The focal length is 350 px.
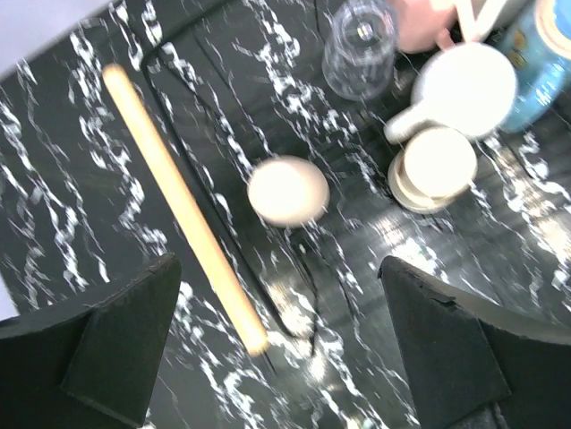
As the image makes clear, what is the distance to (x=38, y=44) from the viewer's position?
1.677 feet

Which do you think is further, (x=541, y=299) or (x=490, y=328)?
(x=541, y=299)

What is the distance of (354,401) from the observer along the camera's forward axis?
0.436 m

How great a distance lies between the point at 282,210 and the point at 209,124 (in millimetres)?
220

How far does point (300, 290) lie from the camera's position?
45.1 cm

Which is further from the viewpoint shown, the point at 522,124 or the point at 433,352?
the point at 522,124

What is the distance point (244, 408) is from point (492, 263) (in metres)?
0.365

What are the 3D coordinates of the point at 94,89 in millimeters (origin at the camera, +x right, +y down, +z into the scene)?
(-277, -182, 504)

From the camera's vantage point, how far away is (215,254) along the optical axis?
261 mm

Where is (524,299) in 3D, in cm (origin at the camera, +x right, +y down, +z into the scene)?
(28.9, 10.3, 41.5)

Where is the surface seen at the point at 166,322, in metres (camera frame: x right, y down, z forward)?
(-0.046, 0.041, 0.132)

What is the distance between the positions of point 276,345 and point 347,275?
0.425ft

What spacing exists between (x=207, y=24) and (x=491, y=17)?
35.2 cm

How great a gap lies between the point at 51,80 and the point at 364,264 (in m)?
0.523

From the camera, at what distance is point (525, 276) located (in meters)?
0.416

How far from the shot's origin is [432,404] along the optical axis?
3.97 inches

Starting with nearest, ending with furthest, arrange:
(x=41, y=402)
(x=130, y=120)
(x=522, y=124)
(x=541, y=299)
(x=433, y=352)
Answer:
(x=41, y=402)
(x=433, y=352)
(x=130, y=120)
(x=522, y=124)
(x=541, y=299)

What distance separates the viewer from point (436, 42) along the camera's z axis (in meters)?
0.402

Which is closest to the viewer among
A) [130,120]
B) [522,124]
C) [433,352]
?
[433,352]

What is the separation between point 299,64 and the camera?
465mm

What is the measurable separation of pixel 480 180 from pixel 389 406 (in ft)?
0.992

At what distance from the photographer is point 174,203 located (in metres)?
0.268

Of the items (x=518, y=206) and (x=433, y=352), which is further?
(x=518, y=206)
